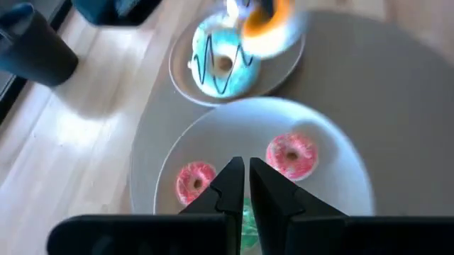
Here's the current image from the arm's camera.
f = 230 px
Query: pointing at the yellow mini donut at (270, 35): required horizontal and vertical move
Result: 15 millimetres right; 62 millimetres up.
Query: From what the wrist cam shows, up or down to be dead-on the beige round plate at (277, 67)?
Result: Up.
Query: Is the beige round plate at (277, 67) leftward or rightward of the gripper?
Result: Right.
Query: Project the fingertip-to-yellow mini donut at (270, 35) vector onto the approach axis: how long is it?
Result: 53 millimetres.
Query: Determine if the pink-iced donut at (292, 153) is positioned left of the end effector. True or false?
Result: False.
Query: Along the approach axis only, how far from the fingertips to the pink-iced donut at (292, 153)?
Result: 106 millimetres.
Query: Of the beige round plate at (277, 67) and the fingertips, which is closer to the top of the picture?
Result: The beige round plate at (277, 67).
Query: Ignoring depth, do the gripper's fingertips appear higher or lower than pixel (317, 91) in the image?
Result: Lower.
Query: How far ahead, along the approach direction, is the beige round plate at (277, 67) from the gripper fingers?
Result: 206 millimetres.
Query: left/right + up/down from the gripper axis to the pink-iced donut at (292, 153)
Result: 52 millimetres right; 43 millimetres down.
